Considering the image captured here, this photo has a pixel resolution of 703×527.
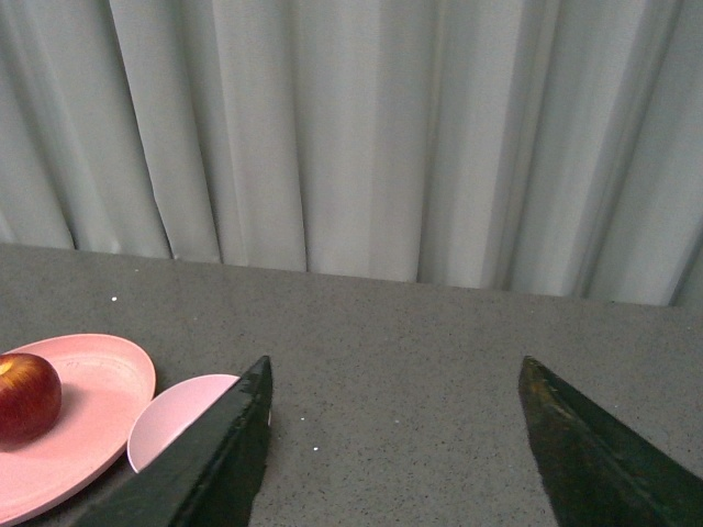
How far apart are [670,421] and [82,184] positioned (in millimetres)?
838

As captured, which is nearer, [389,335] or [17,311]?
[389,335]

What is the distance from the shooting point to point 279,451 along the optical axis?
417 millimetres

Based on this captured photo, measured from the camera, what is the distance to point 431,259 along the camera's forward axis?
2.269 feet

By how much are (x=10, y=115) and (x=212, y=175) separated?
301 mm

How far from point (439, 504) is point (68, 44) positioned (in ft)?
2.212

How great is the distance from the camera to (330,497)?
14.85 inches

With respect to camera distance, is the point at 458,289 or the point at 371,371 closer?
the point at 371,371

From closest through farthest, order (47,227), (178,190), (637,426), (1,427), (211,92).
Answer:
(1,427) → (637,426) → (211,92) → (178,190) → (47,227)

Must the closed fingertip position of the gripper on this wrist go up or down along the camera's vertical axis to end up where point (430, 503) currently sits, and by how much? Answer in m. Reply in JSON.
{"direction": "down", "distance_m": 0.179}

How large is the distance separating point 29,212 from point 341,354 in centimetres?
58.9

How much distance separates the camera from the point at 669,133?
0.557 meters

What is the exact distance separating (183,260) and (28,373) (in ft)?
1.108

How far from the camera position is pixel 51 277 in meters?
0.688

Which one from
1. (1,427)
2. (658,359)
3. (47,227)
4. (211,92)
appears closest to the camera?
(1,427)

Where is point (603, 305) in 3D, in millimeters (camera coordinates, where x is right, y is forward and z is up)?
(362, 624, -53)

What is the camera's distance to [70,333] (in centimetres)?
56.9

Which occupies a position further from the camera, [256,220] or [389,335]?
[256,220]

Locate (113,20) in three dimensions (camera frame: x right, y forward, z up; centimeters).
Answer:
(-28.7, 52.1, 30.0)

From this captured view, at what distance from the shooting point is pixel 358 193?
0.620 meters

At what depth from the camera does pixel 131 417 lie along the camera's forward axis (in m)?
0.444

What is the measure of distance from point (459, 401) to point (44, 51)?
0.676 meters

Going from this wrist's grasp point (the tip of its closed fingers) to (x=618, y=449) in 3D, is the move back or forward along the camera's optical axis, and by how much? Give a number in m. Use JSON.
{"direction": "back", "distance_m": 0.031}

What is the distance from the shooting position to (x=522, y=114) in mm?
555

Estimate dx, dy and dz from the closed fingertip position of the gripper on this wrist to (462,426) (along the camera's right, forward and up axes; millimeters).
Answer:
(105, 342, -137)

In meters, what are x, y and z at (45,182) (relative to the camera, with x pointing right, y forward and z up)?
(-0.488, 0.690, 0.137)

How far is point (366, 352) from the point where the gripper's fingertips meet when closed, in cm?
44.3
